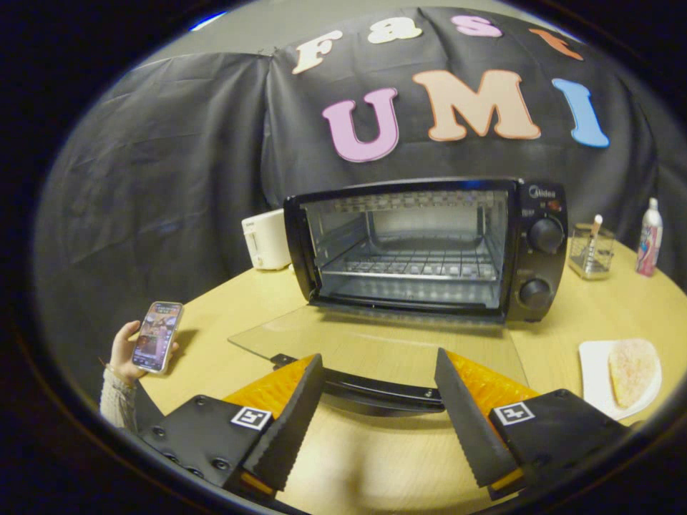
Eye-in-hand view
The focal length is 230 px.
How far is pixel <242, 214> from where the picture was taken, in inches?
Approximately 35.7in.
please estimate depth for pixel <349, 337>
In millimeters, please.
287mm from the camera.
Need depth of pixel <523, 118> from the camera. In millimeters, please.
It's about 408mm away.
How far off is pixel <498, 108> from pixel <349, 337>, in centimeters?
About 77.7cm apart.
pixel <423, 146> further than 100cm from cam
nope
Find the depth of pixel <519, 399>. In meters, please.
It's 0.061m away.
